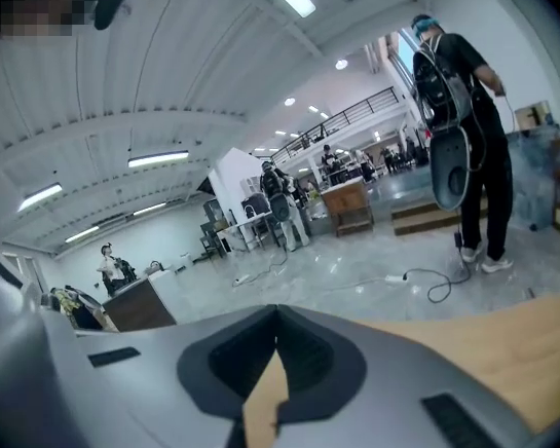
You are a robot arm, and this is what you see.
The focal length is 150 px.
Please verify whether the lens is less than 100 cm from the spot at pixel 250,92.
no
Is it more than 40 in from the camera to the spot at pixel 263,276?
yes
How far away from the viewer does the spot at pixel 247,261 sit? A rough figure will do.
311 cm
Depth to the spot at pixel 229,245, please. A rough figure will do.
400 cm
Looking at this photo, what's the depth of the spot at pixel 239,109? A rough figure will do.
258 cm
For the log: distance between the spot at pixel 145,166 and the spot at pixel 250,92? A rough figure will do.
274 cm
